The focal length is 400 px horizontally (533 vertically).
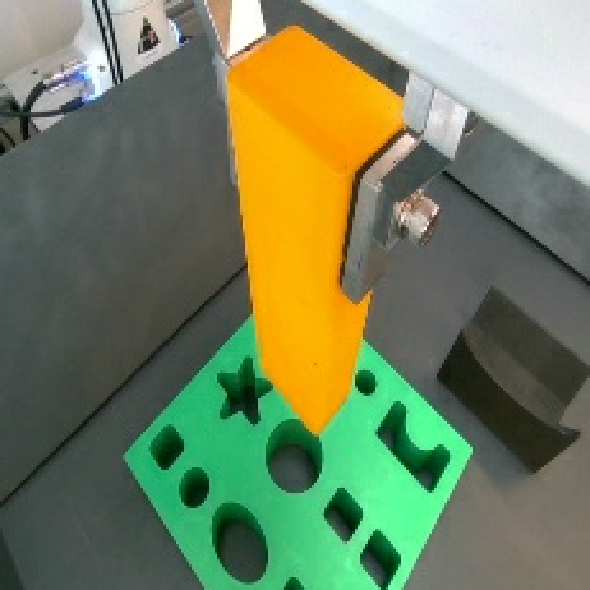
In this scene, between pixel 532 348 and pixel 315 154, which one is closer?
pixel 315 154

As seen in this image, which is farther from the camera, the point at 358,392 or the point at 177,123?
the point at 177,123

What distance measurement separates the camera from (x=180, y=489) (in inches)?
13.86

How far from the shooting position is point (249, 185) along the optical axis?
15.3 cm

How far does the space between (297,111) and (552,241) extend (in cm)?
57.8

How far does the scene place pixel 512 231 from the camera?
1.928 feet

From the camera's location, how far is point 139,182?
42.4 cm

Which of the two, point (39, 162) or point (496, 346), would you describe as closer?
point (39, 162)

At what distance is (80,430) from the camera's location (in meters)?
0.420

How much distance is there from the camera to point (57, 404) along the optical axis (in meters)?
0.401

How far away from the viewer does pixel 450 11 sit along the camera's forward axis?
0.070m

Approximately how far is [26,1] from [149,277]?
55.2cm

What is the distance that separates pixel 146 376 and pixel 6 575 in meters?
0.184

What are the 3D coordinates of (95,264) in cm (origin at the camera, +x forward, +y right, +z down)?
(41.1, -21.0, -2.4)

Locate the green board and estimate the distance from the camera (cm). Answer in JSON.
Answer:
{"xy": [215, 494], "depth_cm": 35.0}

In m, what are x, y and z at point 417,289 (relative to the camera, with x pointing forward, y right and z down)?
(0.530, 0.160, -0.005)

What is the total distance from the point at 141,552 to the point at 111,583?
31 millimetres

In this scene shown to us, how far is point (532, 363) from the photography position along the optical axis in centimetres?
46.8
